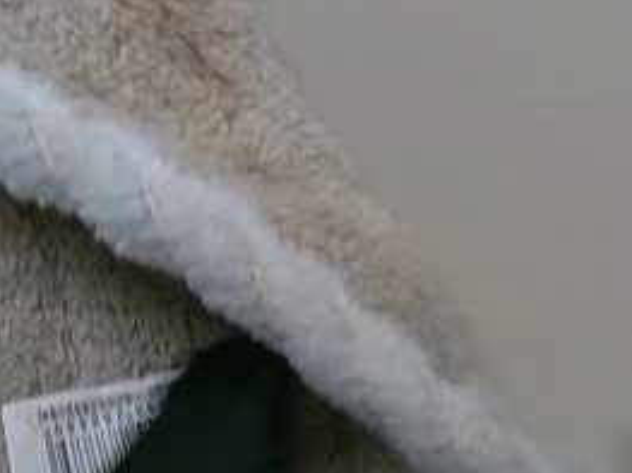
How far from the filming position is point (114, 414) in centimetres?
9.8

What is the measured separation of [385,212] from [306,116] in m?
0.014

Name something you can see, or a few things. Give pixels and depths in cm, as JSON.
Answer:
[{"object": "white label", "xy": [94, 433], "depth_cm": 9.8}]

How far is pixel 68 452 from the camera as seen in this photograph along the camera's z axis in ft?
0.318

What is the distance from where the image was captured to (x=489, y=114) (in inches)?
4.76

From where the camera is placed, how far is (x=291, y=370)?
0.290 ft

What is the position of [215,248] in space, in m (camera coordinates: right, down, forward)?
(-0.008, 0.001, 0.081)

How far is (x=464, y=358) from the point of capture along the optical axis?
108 millimetres

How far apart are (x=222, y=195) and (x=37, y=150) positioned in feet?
0.053

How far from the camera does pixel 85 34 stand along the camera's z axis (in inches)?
3.90

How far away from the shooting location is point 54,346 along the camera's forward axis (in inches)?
3.88

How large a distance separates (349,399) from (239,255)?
1.7 cm

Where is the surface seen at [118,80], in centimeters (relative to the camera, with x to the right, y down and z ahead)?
(-2.0, -1.6, 9.9)

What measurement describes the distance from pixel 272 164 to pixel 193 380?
0.029 m

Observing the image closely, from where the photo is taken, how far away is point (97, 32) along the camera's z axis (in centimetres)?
10.0
